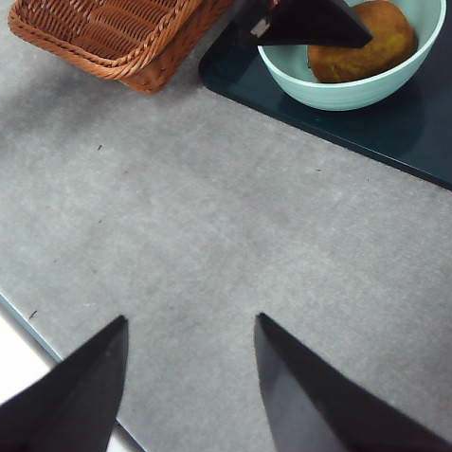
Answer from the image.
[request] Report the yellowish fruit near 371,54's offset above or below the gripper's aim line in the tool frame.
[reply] 7.5 cm up
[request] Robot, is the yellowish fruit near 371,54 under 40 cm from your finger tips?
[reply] Yes
